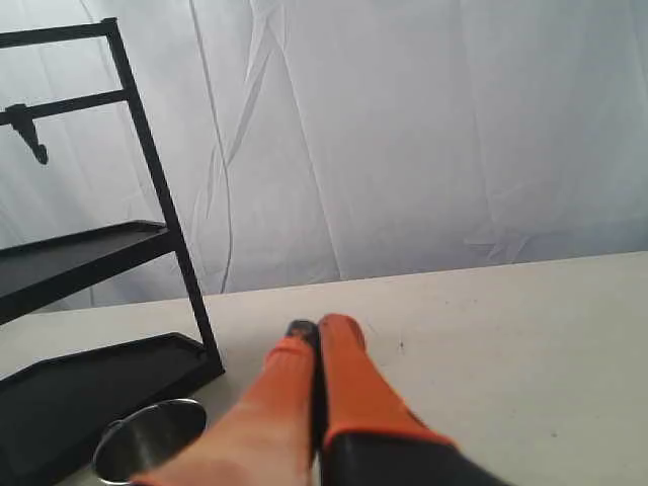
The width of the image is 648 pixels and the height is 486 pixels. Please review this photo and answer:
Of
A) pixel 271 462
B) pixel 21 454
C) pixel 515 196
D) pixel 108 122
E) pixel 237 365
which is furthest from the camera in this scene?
pixel 108 122

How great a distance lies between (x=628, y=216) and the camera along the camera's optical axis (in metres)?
0.64

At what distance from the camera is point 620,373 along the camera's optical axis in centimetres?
42.3

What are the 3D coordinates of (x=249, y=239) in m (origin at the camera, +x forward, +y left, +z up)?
(0.767, 0.113, -0.026)

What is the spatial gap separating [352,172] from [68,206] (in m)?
0.48

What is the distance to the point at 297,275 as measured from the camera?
0.77m

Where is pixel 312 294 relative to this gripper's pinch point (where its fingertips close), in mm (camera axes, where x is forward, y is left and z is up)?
(582, 14, -69)

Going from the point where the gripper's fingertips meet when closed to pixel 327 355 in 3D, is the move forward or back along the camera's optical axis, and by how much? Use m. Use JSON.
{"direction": "back", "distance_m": 0.025}

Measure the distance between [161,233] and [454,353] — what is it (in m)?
0.31

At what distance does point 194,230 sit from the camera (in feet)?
2.58

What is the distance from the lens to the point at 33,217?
33.40 inches

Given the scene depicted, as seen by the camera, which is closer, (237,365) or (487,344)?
(487,344)

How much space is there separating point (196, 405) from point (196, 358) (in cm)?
16.8

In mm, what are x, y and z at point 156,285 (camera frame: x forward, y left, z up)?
(840, 279, -105)

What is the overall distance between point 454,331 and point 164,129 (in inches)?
19.57

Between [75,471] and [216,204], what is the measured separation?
0.40m

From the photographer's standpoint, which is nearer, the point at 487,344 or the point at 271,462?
the point at 271,462

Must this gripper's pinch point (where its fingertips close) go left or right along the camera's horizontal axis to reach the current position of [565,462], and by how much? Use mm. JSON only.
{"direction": "right", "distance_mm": 171}

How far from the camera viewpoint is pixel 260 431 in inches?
2.76

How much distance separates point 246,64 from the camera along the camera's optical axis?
26.73 inches

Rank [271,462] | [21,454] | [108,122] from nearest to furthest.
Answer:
[271,462], [21,454], [108,122]

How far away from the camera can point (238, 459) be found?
6.3 cm

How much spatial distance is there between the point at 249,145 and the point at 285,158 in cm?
5.5

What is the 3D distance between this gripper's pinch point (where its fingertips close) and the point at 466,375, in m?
0.38

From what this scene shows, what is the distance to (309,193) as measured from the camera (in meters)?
0.72

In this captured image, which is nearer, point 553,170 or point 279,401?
point 279,401

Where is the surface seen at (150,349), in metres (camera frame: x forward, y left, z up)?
(0.607, 0.208, -0.154)
